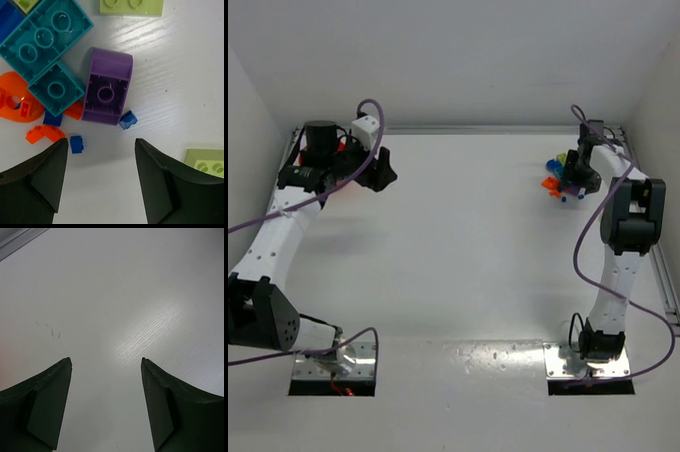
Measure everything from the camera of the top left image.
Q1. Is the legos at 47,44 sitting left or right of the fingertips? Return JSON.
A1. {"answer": "left"}

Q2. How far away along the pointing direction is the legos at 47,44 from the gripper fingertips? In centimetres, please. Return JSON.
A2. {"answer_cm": 4.1}

